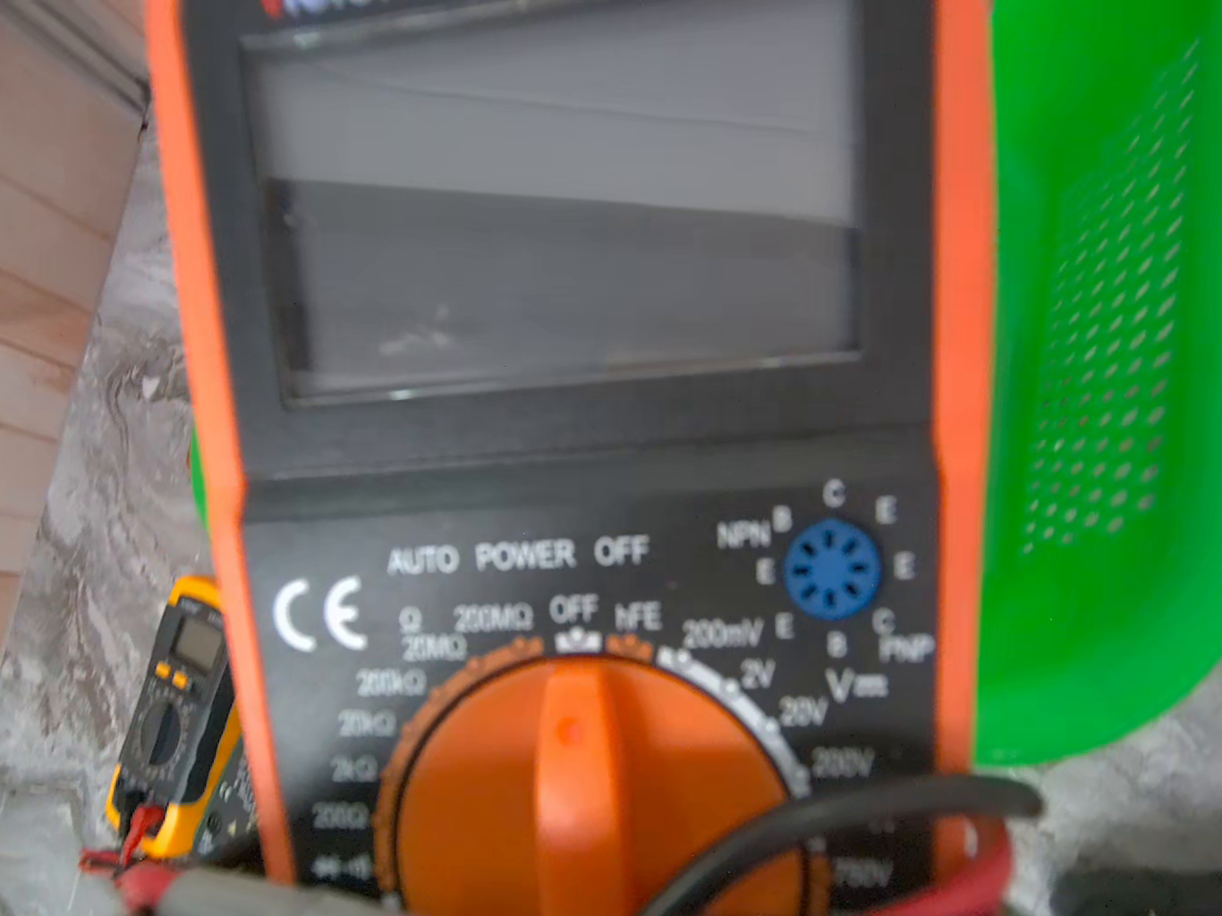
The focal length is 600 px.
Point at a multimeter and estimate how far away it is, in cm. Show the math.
Pixel: (584, 255)
Edges: (206, 474), (985, 474)
Size in the image = 985 − 206 = 779 px
Actual size ≈ 8.6 cm
Distance = focal length × actual size ÷ size in the image = 600 × 8.6 ÷ 779 = 6.6 cm
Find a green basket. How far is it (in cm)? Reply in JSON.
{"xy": [1150, 95], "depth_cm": 19.5}
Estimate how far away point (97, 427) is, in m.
0.485
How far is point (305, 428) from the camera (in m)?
0.069
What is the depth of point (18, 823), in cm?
42.7
